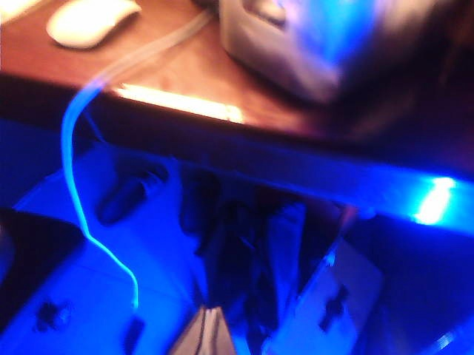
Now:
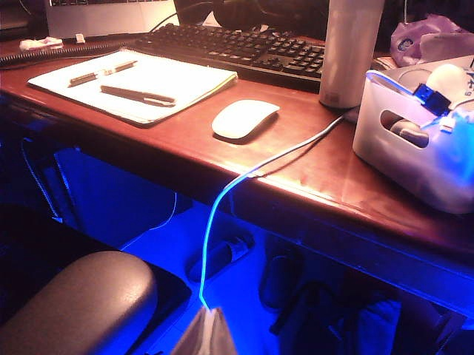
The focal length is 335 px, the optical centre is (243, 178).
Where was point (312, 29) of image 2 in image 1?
out of view
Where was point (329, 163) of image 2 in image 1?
[197, 65]
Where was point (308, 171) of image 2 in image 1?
[172, 75]
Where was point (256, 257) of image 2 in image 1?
[172, 188]
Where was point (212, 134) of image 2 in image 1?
[54, 44]
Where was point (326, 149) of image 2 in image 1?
[194, 50]
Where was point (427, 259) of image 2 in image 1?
[296, 151]
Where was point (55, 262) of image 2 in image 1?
out of view
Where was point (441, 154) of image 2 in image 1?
[301, 33]
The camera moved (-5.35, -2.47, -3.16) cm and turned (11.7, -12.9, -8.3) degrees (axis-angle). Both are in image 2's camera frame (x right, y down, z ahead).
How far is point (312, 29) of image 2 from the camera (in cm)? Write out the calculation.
In image 1: out of view, so can't triangulate
Estimated depth: about 80.0 cm
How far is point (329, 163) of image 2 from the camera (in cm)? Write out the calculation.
In image 1: (197, 65)
Lens distortion: small
Without the rotation = (197, 65) rotated by (-11.7, 12.9, 8.3) degrees = (284, 138)
Shift in x = 284 - 329 = -45 px
Pixels from centre = 284 - 243 = 41 px
Depth = (focal length * move right - pixels from centre * move ahead) / shift = (335 * (-5.35) - 41 * (-3.16)) / (-45) = (-1792.25 - (-129.56)) / (-45) = -1662.69 / (-45) = 36.9 cm
